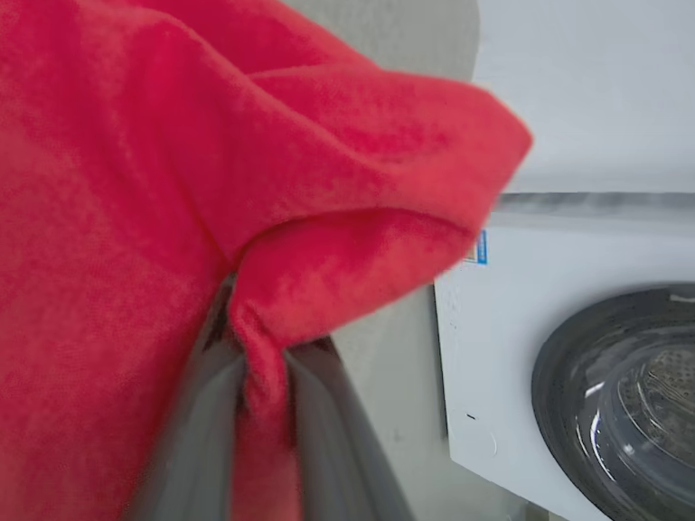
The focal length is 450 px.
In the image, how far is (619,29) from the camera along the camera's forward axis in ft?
1.893

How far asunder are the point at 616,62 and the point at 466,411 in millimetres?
692

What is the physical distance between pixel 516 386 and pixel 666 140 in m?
0.483

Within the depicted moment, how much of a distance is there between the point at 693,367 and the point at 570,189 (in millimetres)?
350

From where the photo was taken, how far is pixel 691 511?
764 mm

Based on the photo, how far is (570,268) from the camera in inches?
31.97

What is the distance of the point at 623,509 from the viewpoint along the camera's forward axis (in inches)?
32.73

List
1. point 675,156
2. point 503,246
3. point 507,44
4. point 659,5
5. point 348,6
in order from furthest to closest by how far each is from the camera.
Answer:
point 503,246
point 675,156
point 507,44
point 659,5
point 348,6

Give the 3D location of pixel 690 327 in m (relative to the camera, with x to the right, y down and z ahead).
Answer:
(0.442, 0.087, 0.660)

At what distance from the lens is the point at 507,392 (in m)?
0.938

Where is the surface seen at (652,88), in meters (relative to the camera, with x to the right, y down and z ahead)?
(0.388, -0.221, 0.640)

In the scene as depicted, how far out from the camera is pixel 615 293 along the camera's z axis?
720 millimetres

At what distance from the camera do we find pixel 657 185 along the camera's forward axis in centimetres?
81.5

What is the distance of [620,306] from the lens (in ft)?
2.354

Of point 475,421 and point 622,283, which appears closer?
point 622,283

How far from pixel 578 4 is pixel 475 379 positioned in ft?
2.244

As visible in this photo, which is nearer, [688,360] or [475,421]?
[688,360]
